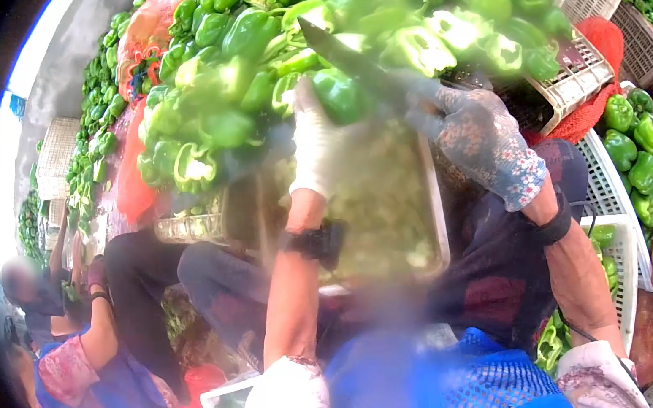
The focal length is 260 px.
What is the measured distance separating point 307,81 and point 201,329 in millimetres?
1009

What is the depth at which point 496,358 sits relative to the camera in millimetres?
248

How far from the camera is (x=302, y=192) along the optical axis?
304mm

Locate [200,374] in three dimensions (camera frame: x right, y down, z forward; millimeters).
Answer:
(-516, 610, 738)

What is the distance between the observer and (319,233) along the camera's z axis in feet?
0.999

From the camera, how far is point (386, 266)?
504 mm

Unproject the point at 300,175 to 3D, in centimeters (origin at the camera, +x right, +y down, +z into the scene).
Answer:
(-3.2, -3.4, 31.2)

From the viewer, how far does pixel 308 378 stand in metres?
0.199

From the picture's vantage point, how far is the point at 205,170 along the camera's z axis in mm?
445

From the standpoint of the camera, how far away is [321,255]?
30.5 centimetres

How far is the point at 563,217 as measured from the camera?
14.8 centimetres

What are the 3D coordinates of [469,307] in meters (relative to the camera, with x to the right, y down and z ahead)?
(0.177, 0.131, 0.274)

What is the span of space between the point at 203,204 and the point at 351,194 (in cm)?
32.5

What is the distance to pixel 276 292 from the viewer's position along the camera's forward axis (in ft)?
0.943

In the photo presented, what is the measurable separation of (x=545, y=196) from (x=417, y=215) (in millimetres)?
400
